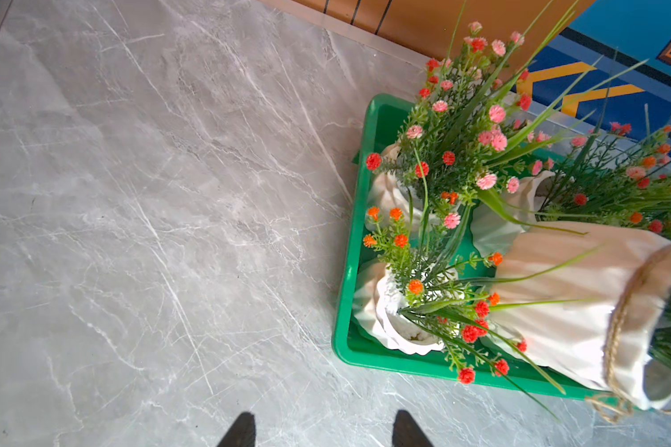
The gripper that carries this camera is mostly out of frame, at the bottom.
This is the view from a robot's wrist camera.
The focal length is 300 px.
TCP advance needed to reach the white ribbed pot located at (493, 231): 24.8 centimetres
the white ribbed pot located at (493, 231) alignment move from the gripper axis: right: 18.6 centimetres, down: 3.7 centimetres
